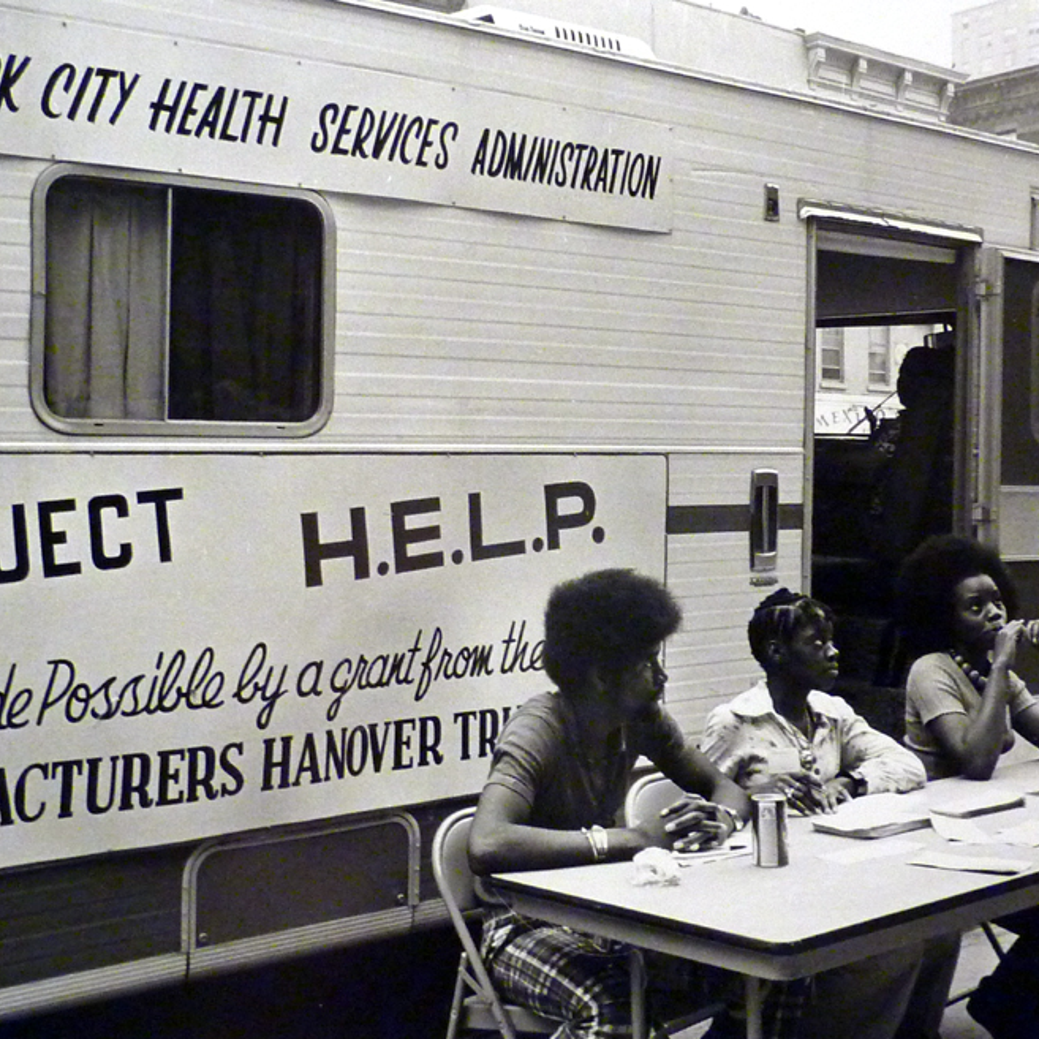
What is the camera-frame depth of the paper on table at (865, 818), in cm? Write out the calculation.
Edges: (813, 826), (928, 807)
True size across the view ≈ 27.9 cm
Size in pixels = sqrt((928 - 813)^2 + (826 - 807)^2) = 117 px
Focal length ≈ 1540 px
Depth = focal length * true size / size in pixels = 1540 * 27.9 / 117 = 367.2 cm
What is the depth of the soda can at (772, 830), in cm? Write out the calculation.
Edges: (767, 792), (771, 867)
True size across the view ≈ 15.6 cm
Size in pixels = sqrt((771 - 767)^2 + (867 - 792)^2) = 75 px
Depth = focal length * true size / size in pixels = 1540 * 15.6 / 75 = 320.3 cm
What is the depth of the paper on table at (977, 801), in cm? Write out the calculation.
Edges: (931, 812), (1021, 793)
True size across the view ≈ 23.2 cm
Size in pixels = sqrt((1021 - 931)^2 + (812 - 793)^2) = 92 px
Depth = focal length * true size / size in pixels = 1540 * 23.2 / 92 = 388.3 cm
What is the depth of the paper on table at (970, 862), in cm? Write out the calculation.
Edges: (911, 858), (1030, 868)
True size across the view ≈ 24.9 cm
Size in pixels = sqrt((1030 - 911)^2 + (868 - 858)^2) = 119 px
Depth = focal length * true size / size in pixels = 1540 * 24.9 / 119 = 322.2 cm
